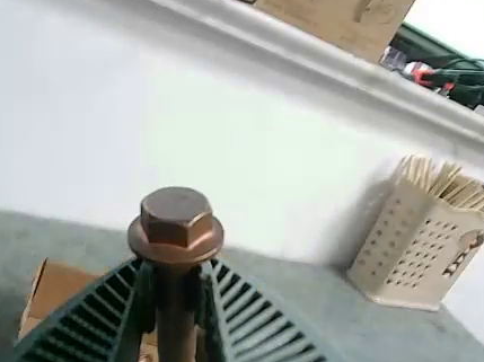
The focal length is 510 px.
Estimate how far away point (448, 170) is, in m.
0.676
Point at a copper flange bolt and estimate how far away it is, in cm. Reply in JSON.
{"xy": [175, 235], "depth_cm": 11.3}
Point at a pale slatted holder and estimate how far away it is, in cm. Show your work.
Position in the image: (423, 240)
Endpoints: (387, 303), (463, 176)
Size in the image = sqrt((463 - 387)**2 + (303 - 176)**2) = 148 px
True size ~ 19.6 cm
Depth = focal length * true size / size in the image = 510 * 19.6 / 148 = 67.5 cm
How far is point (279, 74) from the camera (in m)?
0.533
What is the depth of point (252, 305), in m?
0.104
